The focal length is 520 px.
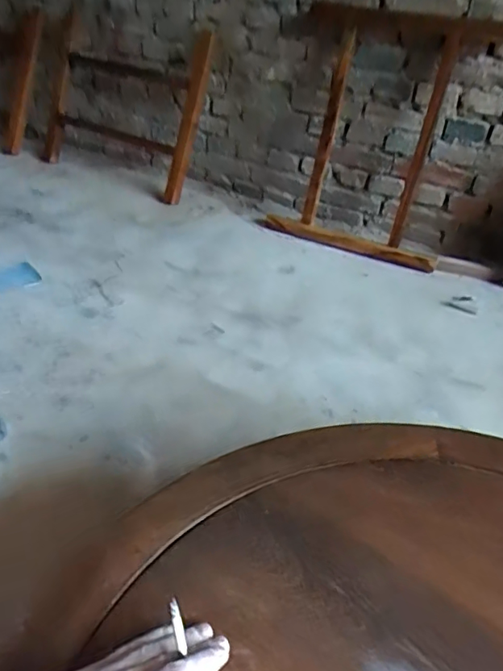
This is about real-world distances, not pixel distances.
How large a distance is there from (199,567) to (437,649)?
20.9cm

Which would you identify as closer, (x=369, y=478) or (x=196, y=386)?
(x=369, y=478)

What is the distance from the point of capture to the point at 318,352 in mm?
1123

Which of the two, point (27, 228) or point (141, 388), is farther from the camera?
point (27, 228)

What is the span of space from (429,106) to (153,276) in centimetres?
82.8

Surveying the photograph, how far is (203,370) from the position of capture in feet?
3.506

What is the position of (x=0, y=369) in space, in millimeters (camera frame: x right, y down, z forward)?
(-503, 69, 1051)

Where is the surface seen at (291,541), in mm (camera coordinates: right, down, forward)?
(38, 197, 499)

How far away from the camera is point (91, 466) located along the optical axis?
870 mm

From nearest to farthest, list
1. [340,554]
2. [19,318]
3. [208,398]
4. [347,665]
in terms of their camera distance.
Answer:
[347,665], [340,554], [208,398], [19,318]

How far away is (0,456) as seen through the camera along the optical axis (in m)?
0.841

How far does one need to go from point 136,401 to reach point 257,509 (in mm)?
537

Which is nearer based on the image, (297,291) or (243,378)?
(243,378)

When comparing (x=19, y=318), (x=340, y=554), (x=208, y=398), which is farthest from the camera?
(x=19, y=318)

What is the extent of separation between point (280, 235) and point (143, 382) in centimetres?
73.1

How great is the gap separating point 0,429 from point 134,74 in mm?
1286

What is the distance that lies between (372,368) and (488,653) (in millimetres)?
720

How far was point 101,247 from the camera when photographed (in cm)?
149.8

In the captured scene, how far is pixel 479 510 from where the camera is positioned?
21.07 inches

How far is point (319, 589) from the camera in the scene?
1.511 ft

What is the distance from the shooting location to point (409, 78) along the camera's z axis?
4.642 ft

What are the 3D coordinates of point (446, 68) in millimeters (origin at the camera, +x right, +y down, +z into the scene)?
(485, -665, 1301)

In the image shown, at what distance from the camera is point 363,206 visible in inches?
63.65
